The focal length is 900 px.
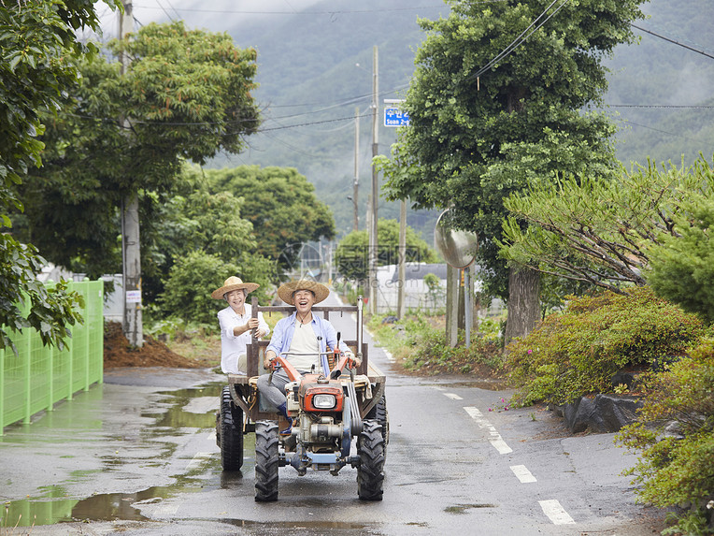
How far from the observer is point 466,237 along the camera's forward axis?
1880 centimetres

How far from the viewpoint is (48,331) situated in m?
8.47

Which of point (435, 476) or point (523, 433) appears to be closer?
point (435, 476)

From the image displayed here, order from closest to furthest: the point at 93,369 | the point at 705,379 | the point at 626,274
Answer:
the point at 705,379 < the point at 626,274 < the point at 93,369

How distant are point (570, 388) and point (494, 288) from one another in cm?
891

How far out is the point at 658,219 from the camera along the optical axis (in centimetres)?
1035

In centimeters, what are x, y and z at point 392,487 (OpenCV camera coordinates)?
(33, 204, 837)

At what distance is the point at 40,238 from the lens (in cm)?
2187

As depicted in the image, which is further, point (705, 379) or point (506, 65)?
point (506, 65)

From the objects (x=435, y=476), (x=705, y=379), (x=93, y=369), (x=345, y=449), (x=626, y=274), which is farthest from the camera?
(x=93, y=369)

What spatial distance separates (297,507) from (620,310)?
492 cm

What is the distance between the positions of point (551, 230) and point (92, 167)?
13452 mm

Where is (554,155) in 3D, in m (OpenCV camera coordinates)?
(3.65, -2.07, 16.68)

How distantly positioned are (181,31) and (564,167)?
11.0 metres

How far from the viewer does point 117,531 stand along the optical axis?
22.0 feet

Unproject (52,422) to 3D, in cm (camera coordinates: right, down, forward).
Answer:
(-427, 217, 1262)

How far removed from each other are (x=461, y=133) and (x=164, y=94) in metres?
6.87

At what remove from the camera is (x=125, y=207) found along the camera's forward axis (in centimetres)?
2256

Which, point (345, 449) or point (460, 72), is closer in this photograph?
point (345, 449)

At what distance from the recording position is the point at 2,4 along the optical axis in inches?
322

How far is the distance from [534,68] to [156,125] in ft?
28.2

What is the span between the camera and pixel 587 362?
10236 mm

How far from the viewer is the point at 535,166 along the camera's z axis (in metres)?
16.6
